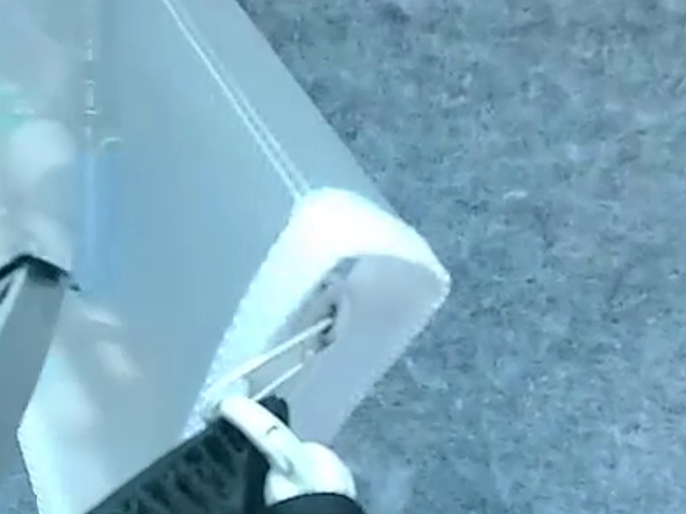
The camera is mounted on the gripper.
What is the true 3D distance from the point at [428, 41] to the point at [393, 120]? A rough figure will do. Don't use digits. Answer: twenty-six millimetres
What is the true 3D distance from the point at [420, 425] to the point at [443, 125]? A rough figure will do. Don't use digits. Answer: ninety-four millimetres
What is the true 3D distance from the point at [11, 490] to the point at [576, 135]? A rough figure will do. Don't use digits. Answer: two hundred thirty-two millimetres
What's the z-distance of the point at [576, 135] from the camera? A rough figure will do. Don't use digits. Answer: two hundred thirty-four millimetres
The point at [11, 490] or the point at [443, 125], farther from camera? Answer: the point at [11, 490]
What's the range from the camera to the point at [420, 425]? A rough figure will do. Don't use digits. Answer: two hundred forty-nine millimetres
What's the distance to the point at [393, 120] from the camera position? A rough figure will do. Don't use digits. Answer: two hundred forty-seven millimetres
